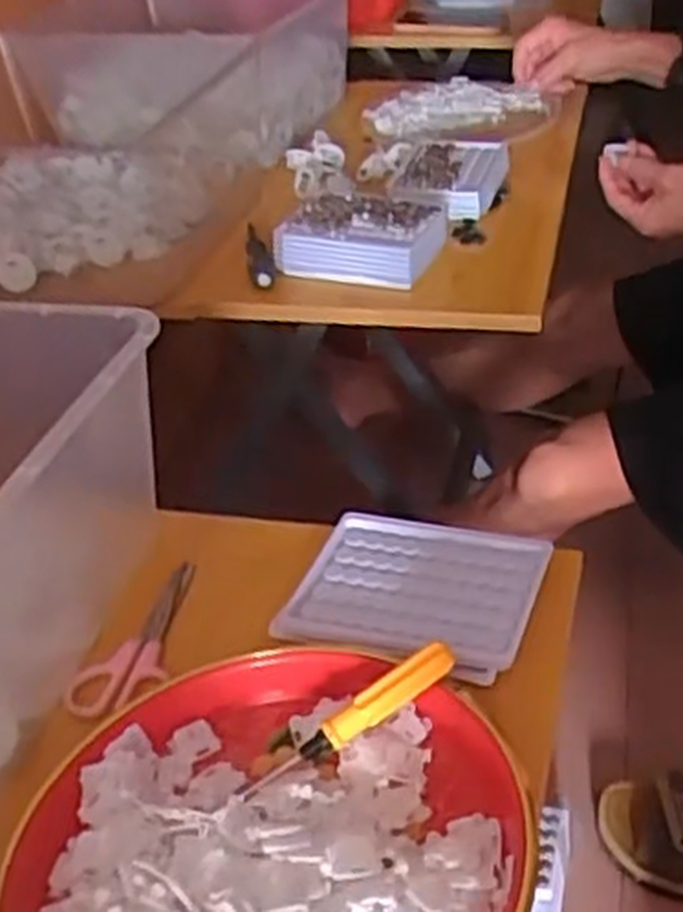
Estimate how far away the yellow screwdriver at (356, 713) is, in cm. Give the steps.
Edges: (236, 801), (448, 647)
Actual size across the line of sight ≈ 12.4 cm
Size in pixels = √((448 - 236)² + (801 - 647)²) = 262 px
Focal length ≈ 1030 px
Distance from the camera = focal length · actual size / size in pixels = 1030 · 12.4 / 262 = 48.7 cm
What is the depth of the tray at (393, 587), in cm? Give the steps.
Edges: (307, 571), (528, 621)
Actual size across the line of sight ≈ 12.6 cm
Size in pixels = √((528 - 307)² + (621 - 571)²) = 227 px
Distance from the camera = focal length · actual size / size in pixels = 1030 · 12.6 / 227 = 57.2 cm
